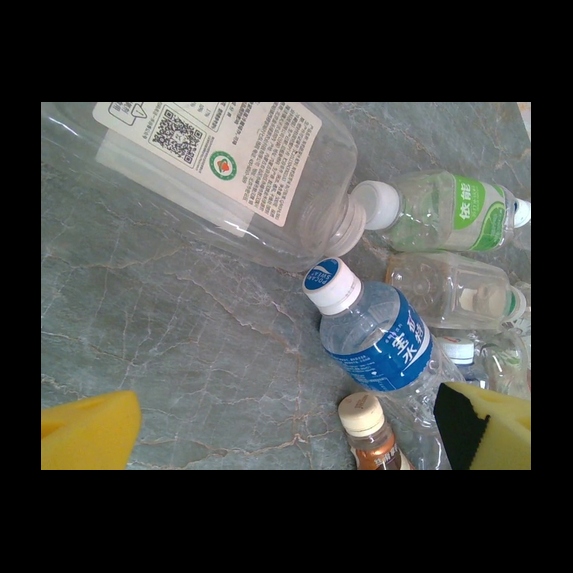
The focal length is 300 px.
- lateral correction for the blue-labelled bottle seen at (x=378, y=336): right
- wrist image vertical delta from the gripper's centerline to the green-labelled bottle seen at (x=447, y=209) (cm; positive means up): 3
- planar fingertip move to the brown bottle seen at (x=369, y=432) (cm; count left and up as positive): [-6, -12]
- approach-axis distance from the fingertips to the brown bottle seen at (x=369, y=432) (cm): 8
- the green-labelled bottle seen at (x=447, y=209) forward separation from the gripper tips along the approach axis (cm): 14
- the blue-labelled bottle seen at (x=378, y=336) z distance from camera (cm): 17
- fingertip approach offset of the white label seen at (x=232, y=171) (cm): 7
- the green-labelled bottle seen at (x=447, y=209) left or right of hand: right
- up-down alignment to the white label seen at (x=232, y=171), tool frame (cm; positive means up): 6
